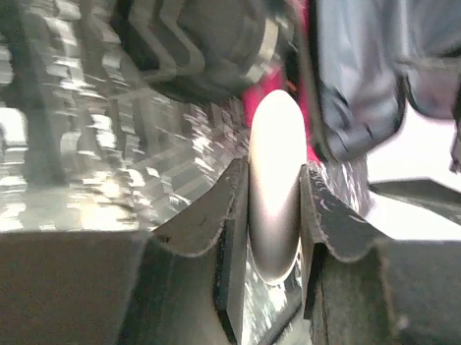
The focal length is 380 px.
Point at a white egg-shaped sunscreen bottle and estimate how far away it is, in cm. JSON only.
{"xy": [277, 156], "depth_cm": 13.2}
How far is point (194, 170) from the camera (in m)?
0.420
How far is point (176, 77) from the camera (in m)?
0.315
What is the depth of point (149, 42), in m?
0.305
